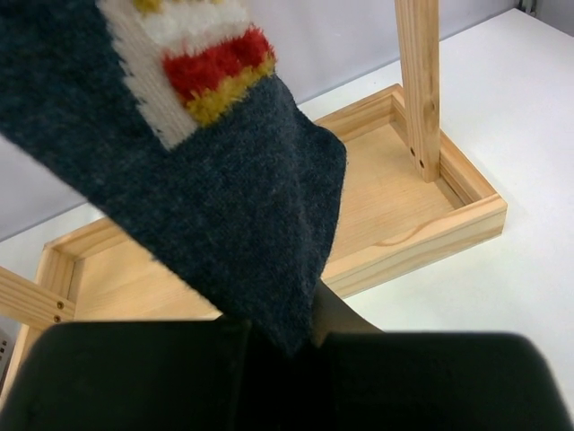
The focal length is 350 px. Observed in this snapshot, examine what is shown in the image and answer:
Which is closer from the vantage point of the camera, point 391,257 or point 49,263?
point 391,257

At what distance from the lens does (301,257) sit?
76 millimetres

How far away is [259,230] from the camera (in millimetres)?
62

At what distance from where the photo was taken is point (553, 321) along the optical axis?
11.65 inches

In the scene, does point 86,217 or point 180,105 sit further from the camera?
point 86,217

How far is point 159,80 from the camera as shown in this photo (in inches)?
1.79

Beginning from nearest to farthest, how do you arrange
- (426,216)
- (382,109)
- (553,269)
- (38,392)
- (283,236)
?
(38,392) < (283,236) < (553,269) < (426,216) < (382,109)

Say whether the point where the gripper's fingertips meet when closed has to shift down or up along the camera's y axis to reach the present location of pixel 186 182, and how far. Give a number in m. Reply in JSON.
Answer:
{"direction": "up", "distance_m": 0.024}

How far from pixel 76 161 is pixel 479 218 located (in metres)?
0.350

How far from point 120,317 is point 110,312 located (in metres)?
0.021

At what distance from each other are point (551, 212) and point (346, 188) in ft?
0.723

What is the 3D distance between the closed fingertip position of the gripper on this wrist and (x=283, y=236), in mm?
82

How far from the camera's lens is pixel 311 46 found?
1.878 ft

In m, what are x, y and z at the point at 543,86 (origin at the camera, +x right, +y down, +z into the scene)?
(0.329, -0.169, 0.452)

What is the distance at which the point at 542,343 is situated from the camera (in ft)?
0.950

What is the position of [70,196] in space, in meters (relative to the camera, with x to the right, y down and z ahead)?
(-0.428, -0.038, 0.672)

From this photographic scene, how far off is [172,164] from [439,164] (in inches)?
15.78

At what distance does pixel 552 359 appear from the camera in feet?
0.922

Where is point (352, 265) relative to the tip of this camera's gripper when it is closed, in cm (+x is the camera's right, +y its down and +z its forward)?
(5.8, 2.8, 18.7)

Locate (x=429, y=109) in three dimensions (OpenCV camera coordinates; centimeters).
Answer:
(13.3, -10.3, 33.6)

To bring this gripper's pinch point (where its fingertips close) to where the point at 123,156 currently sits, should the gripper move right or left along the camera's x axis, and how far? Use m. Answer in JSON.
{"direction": "left", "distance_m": 0.021}

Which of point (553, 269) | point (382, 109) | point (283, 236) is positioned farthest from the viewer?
point (382, 109)

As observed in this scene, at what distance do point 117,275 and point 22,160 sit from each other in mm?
295

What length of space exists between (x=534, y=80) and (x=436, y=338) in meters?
0.565

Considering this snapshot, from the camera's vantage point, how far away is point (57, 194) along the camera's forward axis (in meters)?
0.664

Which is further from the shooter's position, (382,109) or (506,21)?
(506,21)

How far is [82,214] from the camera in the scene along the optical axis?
635 mm
